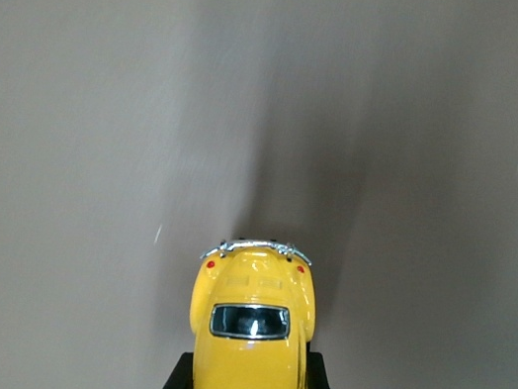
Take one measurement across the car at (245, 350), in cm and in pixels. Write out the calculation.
Real size ≈ 3.8 cm
Edges: (194, 350), (306, 351)
Apparent size = √((306 - 194)² + (351 - 350)²) = 112 px
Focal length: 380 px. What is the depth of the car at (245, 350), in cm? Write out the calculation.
Distance from the camera = focal length · real size / apparent size = 380 · 3.8 / 112 = 12.9 cm
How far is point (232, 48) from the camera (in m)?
0.165
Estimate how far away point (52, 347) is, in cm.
19.4
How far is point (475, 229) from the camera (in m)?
0.184
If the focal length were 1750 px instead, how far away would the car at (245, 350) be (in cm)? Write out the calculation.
Distance from the camera = focal length · real size / apparent size = 1750 · 3.8 / 112 = 59.4 cm
